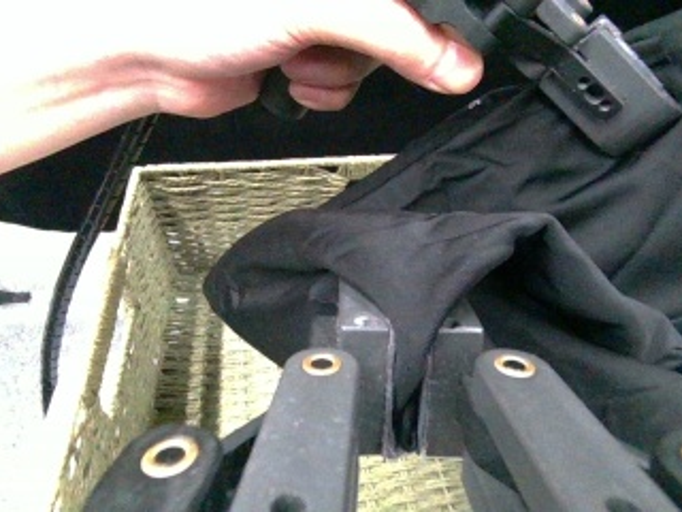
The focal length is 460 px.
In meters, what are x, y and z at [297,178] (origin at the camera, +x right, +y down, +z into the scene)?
(-0.033, -0.058, 0.347)

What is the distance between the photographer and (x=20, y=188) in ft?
3.498

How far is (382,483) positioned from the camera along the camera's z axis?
11.76 inches

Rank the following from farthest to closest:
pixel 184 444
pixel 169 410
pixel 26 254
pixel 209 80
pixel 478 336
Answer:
pixel 26 254
pixel 169 410
pixel 209 80
pixel 478 336
pixel 184 444

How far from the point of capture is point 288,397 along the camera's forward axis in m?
0.063

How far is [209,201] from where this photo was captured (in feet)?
1.143

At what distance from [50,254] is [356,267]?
139.2 centimetres

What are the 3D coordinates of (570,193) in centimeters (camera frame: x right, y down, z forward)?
(7.7, -2.1, 15.5)

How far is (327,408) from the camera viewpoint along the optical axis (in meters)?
0.061

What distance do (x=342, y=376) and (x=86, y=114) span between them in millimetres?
166

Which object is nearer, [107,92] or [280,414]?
[280,414]

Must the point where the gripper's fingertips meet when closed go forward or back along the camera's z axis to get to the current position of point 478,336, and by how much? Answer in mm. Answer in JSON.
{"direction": "back", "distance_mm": 33}

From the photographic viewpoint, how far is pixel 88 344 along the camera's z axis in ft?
0.742

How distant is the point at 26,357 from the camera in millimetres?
1083

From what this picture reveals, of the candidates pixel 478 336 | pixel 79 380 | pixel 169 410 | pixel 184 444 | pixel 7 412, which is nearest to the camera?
pixel 184 444

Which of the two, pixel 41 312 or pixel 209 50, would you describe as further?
pixel 41 312

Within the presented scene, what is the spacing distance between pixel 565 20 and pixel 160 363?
1.049ft

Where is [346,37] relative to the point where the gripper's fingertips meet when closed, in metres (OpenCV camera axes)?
(-0.008, -0.076, 0.029)

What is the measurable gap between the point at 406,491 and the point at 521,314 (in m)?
0.234

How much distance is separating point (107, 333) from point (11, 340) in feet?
3.647

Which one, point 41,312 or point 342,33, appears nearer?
point 342,33

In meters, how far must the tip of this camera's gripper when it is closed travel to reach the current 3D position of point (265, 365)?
0.255

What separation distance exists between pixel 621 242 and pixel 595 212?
1.3cm

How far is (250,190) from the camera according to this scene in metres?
0.348

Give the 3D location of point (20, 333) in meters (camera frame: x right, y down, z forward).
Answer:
(-0.781, 0.190, 1.122)

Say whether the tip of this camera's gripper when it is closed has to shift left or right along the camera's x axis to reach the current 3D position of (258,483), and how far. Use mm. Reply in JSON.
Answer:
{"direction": "left", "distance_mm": 18}

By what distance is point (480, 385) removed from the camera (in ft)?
0.223
